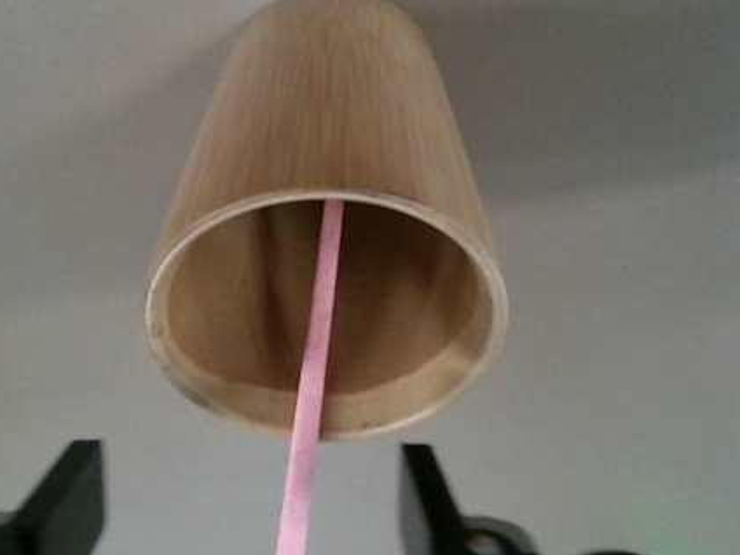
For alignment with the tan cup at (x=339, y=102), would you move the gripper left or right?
right
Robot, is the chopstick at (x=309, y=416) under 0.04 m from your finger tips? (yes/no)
Yes
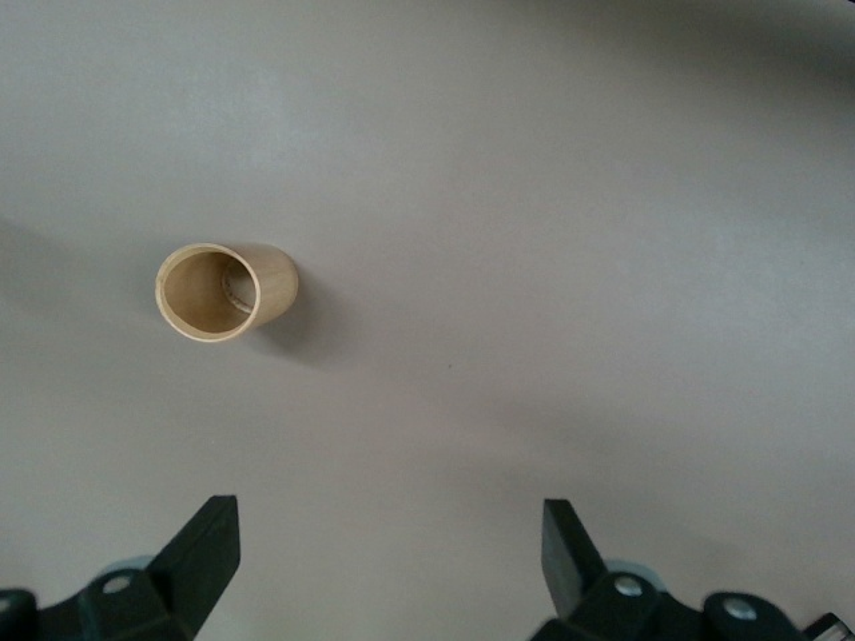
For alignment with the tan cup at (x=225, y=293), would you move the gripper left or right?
left
